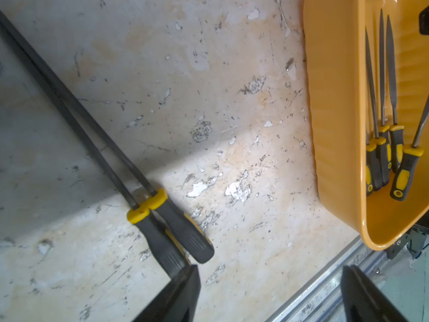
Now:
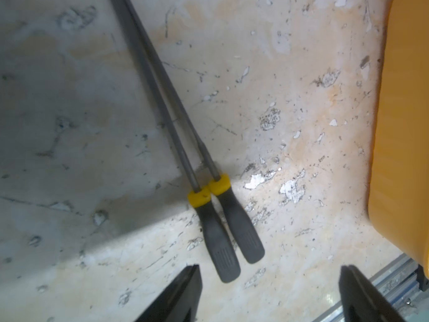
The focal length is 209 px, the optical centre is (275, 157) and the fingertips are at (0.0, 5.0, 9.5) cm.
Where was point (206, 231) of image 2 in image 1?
[150, 242]
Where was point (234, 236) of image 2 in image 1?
[180, 242]
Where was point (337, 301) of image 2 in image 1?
[305, 282]
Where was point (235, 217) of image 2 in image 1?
[177, 225]
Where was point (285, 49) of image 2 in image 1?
[204, 66]
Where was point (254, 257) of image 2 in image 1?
[204, 257]
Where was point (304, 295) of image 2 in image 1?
[270, 281]
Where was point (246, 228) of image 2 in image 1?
[190, 233]
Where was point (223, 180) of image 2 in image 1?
[160, 194]
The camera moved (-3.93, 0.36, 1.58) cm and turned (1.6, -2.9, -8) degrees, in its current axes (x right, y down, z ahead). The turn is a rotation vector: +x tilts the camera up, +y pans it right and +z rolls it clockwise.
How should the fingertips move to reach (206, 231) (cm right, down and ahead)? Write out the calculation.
Match in image 1: (150, 242)
Lens distortion: small
With the camera's turn undone = (150, 242) rotated by (-1.6, 2.9, 8) degrees = (152, 229)
Disparity in x = 152 − 206 = -54 px
Pixels from centre = 152 − 275 = -123 px
Depth = (focal length × move right − pixels from centre × move ahead) / disparity = (209 × (-3.93) − (-123) × 1.58) / (-54) = (-821.37 − (-194.34)) / (-54) = -627.03 / (-54) = 11.6 cm
Right of the camera ≈ -3.8 cm
Down from the camera ≈ 3.8 cm
Offset = (right, down, depth) − fingertips = (-3.8, 3.8, 11.6) − (0.0, 5.0, 9.5) = (-3.8, -1.2, 2.1) cm
Is that point where the fingertips would close? no
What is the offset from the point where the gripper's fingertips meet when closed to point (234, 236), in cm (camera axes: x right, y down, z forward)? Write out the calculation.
Match in image 1: (180, 242)
Lens distortion: small
With the camera's turn undone = (180, 242) rotated by (-1.6, 2.9, 8) degrees = (180, 234)
Disparity in x = 180 − 234 = -54 px
Pixels from centre = 180 − 275 = -95 px
Depth = (focal length × move right − pixels from centre × move ahead) / disparity = (209 × (-3.93) − (-95) × 1.58) / (-54) = (-821.37 − (-150.1)) / (-54) = -671.27 / (-54) = 12.4 cm
Right of the camera ≈ -2.4 cm
Down from the camera ≈ 4.4 cm
Offset = (right, down, depth) − fingertips = (-2.4, 4.4, 12.4) − (0.0, 5.0, 9.5) = (-2.4, -0.6, 2.9) cm
Is that point where the fingertips would close? no
